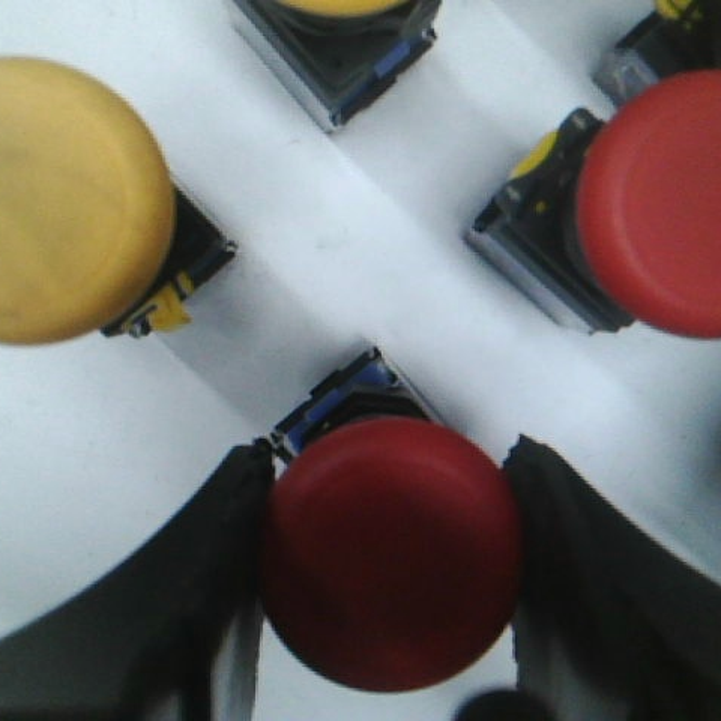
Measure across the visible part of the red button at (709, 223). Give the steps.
Actual size ≈ 3.7 cm
Edge pixels: (709, 71), (709, 337)
Apparent size = 337 − 71 = 266 px
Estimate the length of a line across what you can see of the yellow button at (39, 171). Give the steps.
Actual size ≈ 3.6 cm
Edge pixels: (39, 60), (39, 341)
Apparent size = 341 − 60 = 281 px
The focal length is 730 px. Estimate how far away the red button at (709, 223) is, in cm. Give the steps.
Depth = focal length × actual size / apparent size = 730 × 3.7 / 266 = 10.2 cm
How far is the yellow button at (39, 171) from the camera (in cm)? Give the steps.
Depth = focal length × actual size / apparent size = 730 × 3.6 / 281 = 9.4 cm
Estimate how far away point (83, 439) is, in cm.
16.9
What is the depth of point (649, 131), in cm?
10.1
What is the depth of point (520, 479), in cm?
11.7
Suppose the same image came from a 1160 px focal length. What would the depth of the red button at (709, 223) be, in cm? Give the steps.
Depth = focal length × actual size / apparent size = 1160 × 3.7 / 266 = 16.1 cm
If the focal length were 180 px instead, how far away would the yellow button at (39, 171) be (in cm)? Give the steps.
Depth = focal length × actual size / apparent size = 180 × 3.6 / 281 = 2.3 cm
